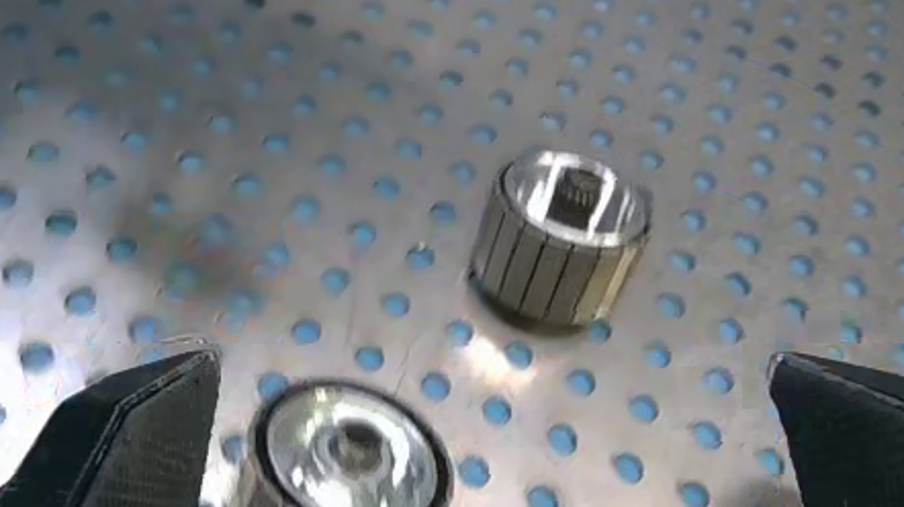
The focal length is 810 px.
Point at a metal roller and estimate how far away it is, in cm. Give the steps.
Location: (563, 229)
Opposite edges: (537, 322), (584, 159)
Apparent size = sqrt((584 - 537)^2 + (322 - 159)^2) = 170 px
Actual size ≈ 3.8 cm
Depth = focal length * actual size / apparent size = 810 * 3.8 / 170 = 18.1 cm
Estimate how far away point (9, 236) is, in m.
0.173
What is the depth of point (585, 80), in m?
0.233
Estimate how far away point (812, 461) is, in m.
0.093
